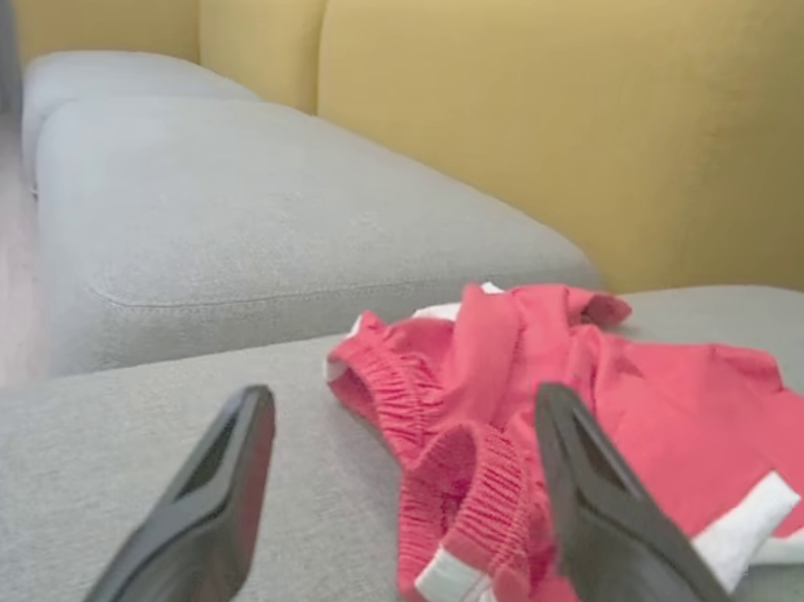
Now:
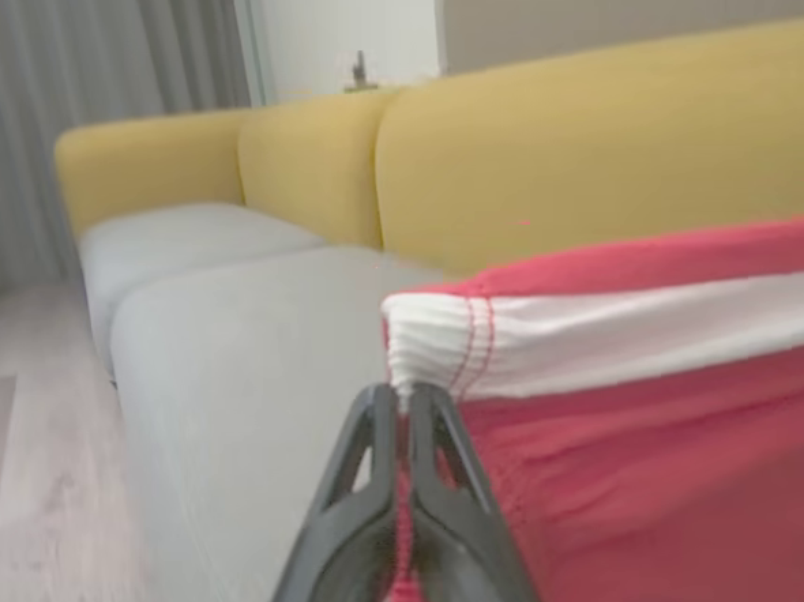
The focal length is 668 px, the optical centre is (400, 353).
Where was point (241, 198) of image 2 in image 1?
[196, 55]
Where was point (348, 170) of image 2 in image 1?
[295, 34]
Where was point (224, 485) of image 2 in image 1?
[105, 218]
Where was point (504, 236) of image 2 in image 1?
[414, 106]
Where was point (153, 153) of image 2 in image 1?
out of view
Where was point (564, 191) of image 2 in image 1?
[465, 65]
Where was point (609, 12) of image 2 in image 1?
out of view
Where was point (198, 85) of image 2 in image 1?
out of view
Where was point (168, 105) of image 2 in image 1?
out of view
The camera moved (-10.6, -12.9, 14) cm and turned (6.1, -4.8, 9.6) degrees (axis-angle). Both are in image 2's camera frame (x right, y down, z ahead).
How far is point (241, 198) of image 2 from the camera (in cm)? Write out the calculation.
In image 1: (196, 55)
Lens distortion: small
With the camera's turn undone = (196, 55) rotated by (-6.1, 4.8, -9.6) degrees = (224, 173)
Shift in y = 173 − 198 = -25 px
Pixels from centre = 173 − 353 = -180 px
Depth = (focal length × move down − pixels from centre × move ahead) ÷ shift = (668 × (-12.9) − (-180) × 14) ÷ (-25) = (-8617.2 − (-2520)) ÷ (-25) = -6097.2 ÷ (-25) = 243.9 cm
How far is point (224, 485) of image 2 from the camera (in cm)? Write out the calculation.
In image 1: (105, 218)
Lens distortion: small
With the camera's turn undone = (105, 218) rotated by (-6.1, 4.8, -9.6) degrees = (161, 338)
Shift in y = 338 − 485 = -147 px
Pixels from centre = 338 − 353 = -15 px
Depth = (focal length × move down − pixels from centre × move ahead) ÷ shift = (668 × (-12.9) − (-15) × 14) ÷ (-147) = (-8617.2 − (-210)) ÷ (-147) = -8407.2 ÷ (-147) = 57.2 cm
